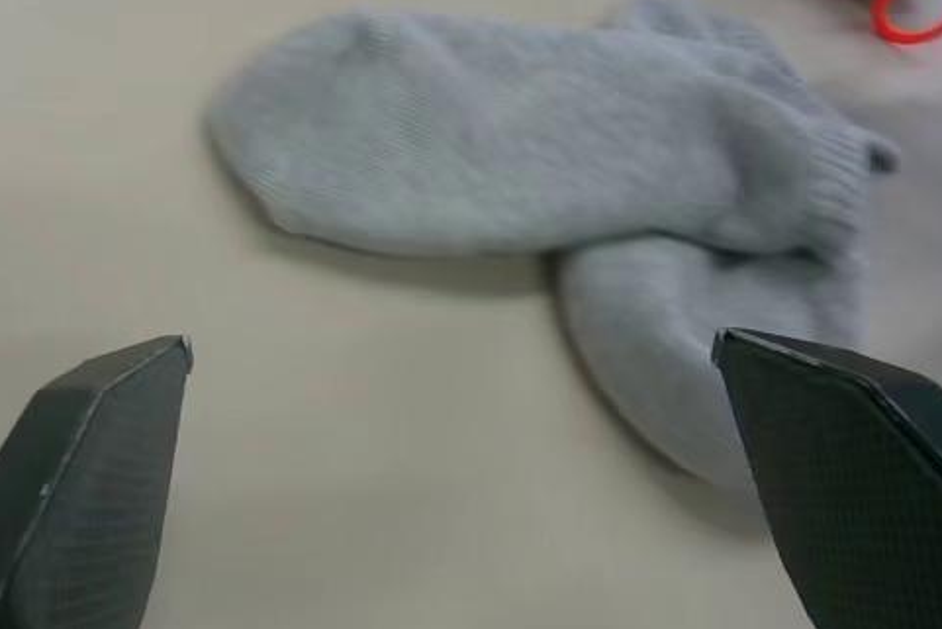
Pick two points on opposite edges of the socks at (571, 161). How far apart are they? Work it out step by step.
True size ≈ 14.3 cm
Edge pixels: (329, 17), (859, 333)
Apparent size = sqrt((859 - 329)^2 + (333 - 17)^2) = 617 px
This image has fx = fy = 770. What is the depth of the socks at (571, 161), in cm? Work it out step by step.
Distance from the camera = focal length * true size / apparent size = 770 * 14.3 / 617 = 17.8 cm
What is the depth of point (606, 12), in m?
0.250
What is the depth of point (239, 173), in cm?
16.1
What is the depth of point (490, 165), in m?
0.173
